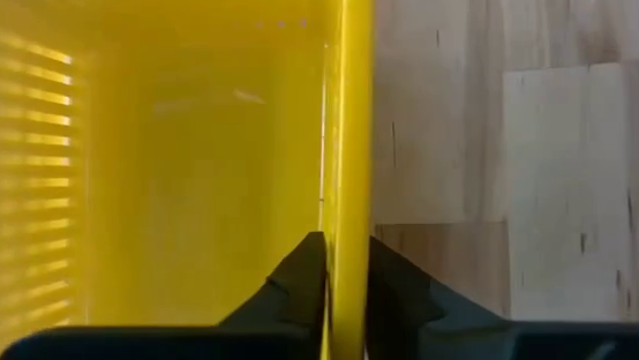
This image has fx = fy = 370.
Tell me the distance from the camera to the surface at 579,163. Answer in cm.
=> The depth is 11.8cm.
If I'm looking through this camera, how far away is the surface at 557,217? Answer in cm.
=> It's about 11.9cm away.
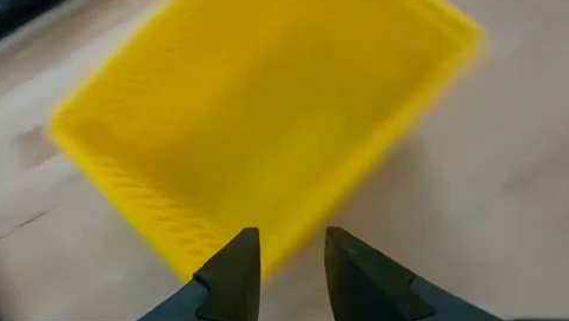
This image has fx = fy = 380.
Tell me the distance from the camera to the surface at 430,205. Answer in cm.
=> The depth is 21.1cm.
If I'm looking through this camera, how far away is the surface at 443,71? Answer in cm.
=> It's about 16.2cm away.
